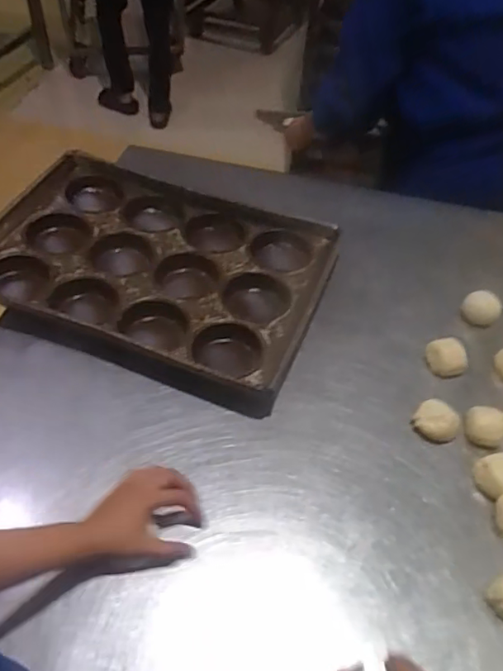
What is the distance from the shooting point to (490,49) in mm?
1165

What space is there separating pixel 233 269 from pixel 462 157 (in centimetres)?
65.9

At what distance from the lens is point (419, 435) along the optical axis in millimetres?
765

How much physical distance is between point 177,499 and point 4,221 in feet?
2.190

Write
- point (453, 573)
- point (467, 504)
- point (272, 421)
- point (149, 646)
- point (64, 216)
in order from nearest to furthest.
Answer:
point (149, 646)
point (453, 573)
point (467, 504)
point (272, 421)
point (64, 216)

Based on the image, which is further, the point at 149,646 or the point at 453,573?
the point at 453,573

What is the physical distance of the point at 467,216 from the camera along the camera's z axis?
3.651 ft

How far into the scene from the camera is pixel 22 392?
0.803m

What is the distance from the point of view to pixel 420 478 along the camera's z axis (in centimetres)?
72.1

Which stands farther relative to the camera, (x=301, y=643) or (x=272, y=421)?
(x=272, y=421)

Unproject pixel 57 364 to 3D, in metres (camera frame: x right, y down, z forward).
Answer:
(-0.293, 0.045, 0.841)

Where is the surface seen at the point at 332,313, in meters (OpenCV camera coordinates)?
(0.136, -0.035, 0.967)

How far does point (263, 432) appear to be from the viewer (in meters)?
0.759

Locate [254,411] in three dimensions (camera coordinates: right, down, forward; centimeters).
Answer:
(0.4, 10.7, 77.7)

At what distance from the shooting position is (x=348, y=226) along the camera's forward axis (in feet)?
3.794

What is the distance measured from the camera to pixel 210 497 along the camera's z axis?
0.690m

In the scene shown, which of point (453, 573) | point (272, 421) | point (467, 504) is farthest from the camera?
point (272, 421)

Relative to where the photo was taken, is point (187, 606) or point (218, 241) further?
point (218, 241)

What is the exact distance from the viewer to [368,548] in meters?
0.651

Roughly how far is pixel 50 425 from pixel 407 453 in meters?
0.486

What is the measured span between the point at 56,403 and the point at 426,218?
2.584 ft

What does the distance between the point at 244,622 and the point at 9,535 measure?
26.4cm

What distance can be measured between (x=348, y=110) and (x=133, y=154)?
0.498 metres
